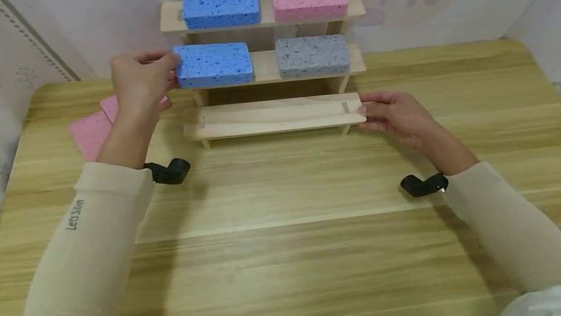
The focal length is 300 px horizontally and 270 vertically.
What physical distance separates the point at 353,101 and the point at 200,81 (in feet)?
0.84

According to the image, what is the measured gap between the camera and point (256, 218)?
0.47m

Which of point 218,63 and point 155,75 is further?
point 218,63

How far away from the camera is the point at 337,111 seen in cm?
49.5

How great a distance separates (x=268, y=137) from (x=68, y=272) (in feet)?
1.09

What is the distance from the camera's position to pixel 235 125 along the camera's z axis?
48.0 centimetres

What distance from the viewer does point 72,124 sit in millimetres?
506

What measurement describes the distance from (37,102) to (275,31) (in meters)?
0.46

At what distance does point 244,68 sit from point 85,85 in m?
0.35

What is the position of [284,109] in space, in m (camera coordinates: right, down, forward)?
(0.007, -0.090, 0.494)

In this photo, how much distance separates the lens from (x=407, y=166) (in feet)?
1.68

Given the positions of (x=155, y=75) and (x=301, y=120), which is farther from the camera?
(x=301, y=120)

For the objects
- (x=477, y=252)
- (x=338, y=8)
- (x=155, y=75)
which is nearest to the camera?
(x=155, y=75)

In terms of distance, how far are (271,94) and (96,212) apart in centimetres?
37.7

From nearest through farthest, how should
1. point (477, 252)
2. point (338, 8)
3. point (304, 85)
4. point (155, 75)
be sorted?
point (155, 75), point (338, 8), point (477, 252), point (304, 85)

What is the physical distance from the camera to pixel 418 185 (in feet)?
1.46

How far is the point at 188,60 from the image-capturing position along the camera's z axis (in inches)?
16.15

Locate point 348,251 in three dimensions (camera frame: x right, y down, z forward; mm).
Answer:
(100, 154, 451)

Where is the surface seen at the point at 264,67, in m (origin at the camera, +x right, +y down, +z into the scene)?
(-0.025, -0.159, 0.464)

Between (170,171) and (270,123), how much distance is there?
7.34 inches

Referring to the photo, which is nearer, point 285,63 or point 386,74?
point 285,63

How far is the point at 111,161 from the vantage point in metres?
0.31

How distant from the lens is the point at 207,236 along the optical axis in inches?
18.05
